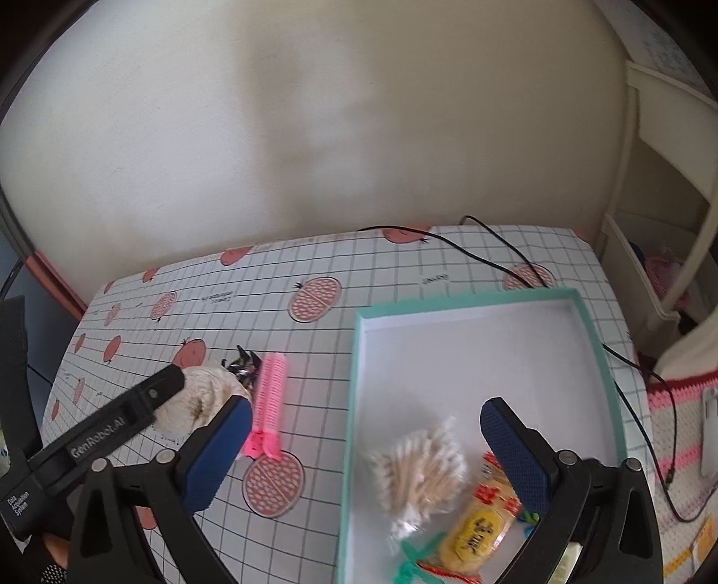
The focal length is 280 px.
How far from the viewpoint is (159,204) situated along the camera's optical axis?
1.467 feet

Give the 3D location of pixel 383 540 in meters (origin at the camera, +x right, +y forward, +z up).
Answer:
(0.014, 0.164, -0.175)

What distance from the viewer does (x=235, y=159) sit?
37.2 centimetres

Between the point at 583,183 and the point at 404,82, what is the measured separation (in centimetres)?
31.3

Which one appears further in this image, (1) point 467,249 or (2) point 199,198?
(2) point 199,198

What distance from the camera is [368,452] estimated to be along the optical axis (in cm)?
19.6

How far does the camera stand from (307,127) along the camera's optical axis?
1.071 feet

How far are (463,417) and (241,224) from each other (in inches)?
19.86

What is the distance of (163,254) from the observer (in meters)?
0.575

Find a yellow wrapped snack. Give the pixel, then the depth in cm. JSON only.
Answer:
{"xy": [482, 524], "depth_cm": 13.6}

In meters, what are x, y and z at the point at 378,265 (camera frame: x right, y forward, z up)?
(0.017, 0.343, 0.065)

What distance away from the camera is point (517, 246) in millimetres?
312

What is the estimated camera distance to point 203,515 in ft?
0.635

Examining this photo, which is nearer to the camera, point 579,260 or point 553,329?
point 553,329

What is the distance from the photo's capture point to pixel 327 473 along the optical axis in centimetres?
20.9

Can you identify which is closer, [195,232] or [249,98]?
[249,98]

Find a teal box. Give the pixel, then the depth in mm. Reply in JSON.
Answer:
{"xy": [580, 341], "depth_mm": 212}

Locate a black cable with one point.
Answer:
(506, 241)

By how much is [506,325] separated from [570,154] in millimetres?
302

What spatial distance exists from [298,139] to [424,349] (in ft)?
1.134

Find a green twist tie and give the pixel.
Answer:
(411, 562)
